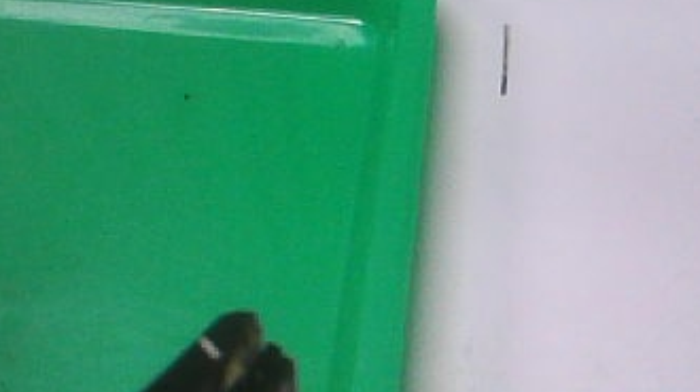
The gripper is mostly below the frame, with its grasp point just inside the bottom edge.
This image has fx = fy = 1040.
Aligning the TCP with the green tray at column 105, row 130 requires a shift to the left.
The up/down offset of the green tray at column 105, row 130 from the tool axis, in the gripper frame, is 3.1 inches down.
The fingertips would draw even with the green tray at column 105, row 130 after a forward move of 10.4 inches.
